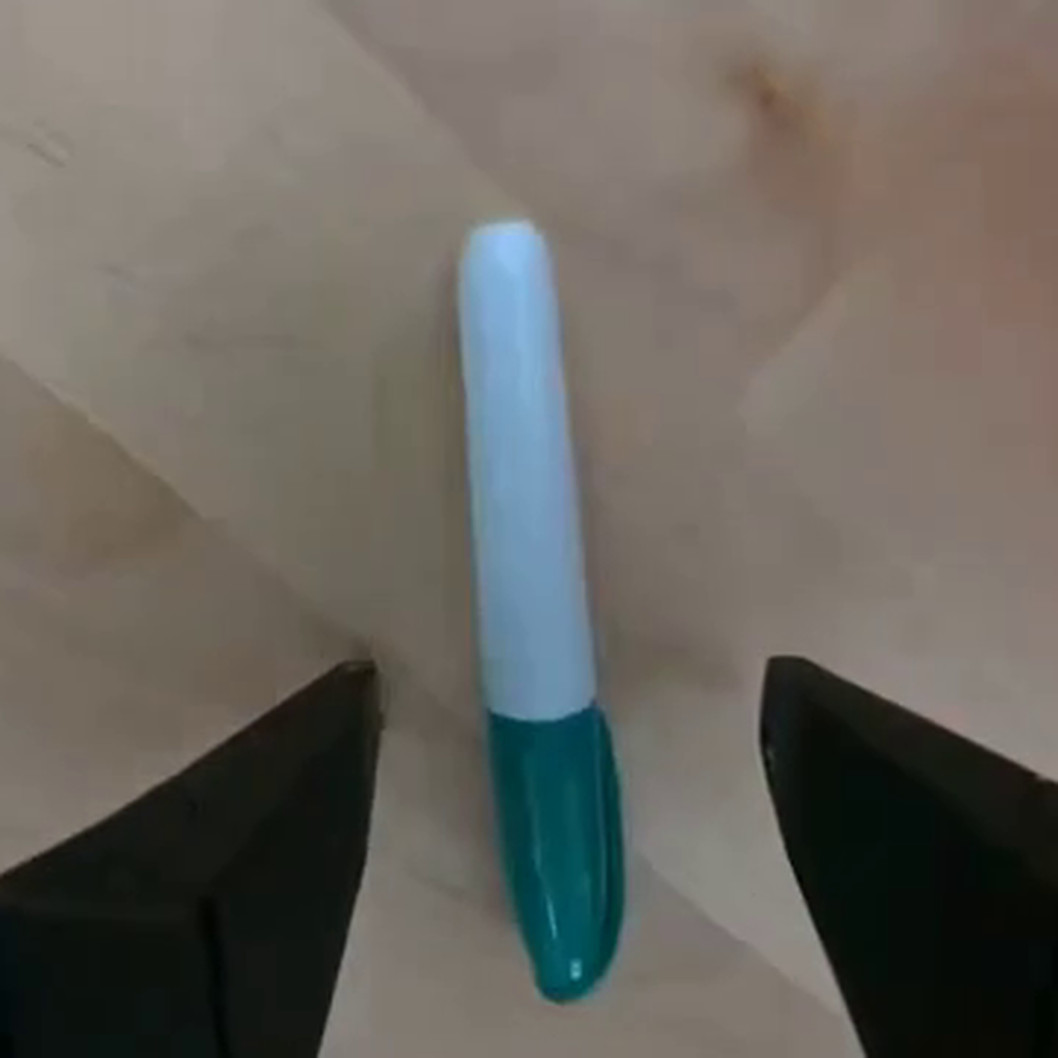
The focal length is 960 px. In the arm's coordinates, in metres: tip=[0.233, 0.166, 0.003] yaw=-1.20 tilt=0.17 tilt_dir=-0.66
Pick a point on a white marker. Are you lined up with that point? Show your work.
White marker: pixel (518, 468)
Spot straight below the gripper: (557, 690)
Error right in the picture ≈ -0.004 m
Error up in the picture ≈ 0.026 m
Picture right, in the arm's axes = (cos(yaw), sin(yaw)) = (cos(-1.20), sin(-1.20)) = (0.362, -0.932)
Picture up, in the arm's axes = (-sin(yaw), cos(yaw)) = (0.932, 0.362)
Move = error right × picture right + error up × picture up = -0.004 × (0.362, -0.932) + 0.026 × (0.932, 0.362) = (0.023, 0.013) m
Target = tip + move = (0.233, 0.166) + (0.023, 0.013) = (0.256, 0.179) m
Distance to move = √(0.023² + 0.013²) = 0.026 m
Lined up (within 0.02 m)? 0.026 ≥ 0.02, so no
